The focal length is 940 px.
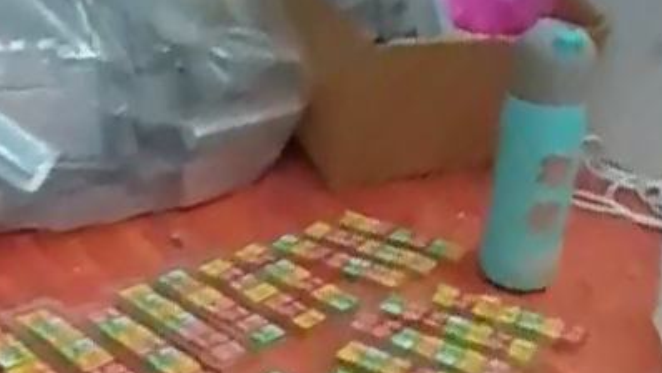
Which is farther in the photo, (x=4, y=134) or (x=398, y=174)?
(x=398, y=174)

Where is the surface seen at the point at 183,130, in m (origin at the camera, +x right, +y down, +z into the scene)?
(-0.132, -0.050, 0.842)

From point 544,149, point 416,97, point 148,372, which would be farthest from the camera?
point 416,97

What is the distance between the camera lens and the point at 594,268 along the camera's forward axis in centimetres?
86.5

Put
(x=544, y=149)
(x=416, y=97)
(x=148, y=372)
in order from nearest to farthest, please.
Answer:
(x=148, y=372) → (x=544, y=149) → (x=416, y=97)

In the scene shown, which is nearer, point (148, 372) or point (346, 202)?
point (148, 372)

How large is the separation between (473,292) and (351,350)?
0.15 metres

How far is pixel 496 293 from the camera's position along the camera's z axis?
79.3 cm

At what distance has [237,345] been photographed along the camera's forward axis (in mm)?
690

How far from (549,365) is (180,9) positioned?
0.42 m

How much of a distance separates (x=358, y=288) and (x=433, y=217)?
8.33 inches

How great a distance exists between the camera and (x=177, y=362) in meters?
0.64

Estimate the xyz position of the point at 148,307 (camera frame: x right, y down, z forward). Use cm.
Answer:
(-13.9, 9.2, 71.5)

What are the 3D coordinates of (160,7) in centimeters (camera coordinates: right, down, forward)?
(-14.1, -14.8, 77.1)

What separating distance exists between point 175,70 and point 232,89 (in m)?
0.10

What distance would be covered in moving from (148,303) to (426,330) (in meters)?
0.21

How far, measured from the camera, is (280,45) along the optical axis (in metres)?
1.01

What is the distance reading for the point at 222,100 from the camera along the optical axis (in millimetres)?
849

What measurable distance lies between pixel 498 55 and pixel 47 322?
0.50m

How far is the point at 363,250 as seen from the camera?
83.1 cm

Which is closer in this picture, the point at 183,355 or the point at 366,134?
the point at 183,355

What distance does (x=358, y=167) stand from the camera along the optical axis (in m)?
0.96

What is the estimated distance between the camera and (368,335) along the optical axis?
2.319ft
